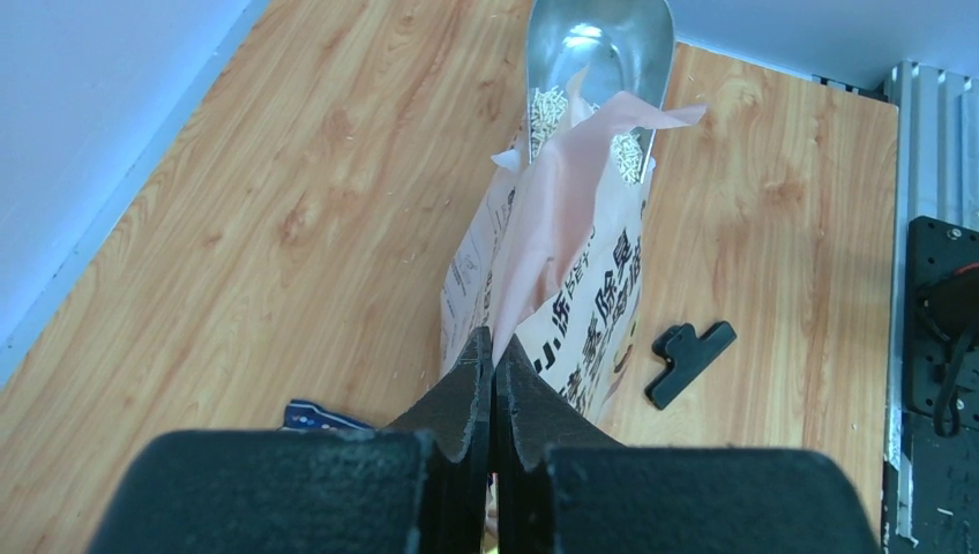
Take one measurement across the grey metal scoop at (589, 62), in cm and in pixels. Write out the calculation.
True span ~ 7.8 cm
Endpoints: (527, 62), (672, 62)
Span in the image = 672 - 527 = 145 px
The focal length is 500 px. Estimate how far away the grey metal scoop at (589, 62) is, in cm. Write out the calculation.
Distance from the camera = focal length * true span / span in the image = 500 * 7.8 / 145 = 26.9 cm
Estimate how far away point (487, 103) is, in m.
0.522
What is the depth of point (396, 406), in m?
0.410
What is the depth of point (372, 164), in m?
0.488
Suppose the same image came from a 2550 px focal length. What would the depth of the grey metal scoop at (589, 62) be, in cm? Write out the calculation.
Distance from the camera = focal length * true span / span in the image = 2550 * 7.8 / 145 = 137.2 cm
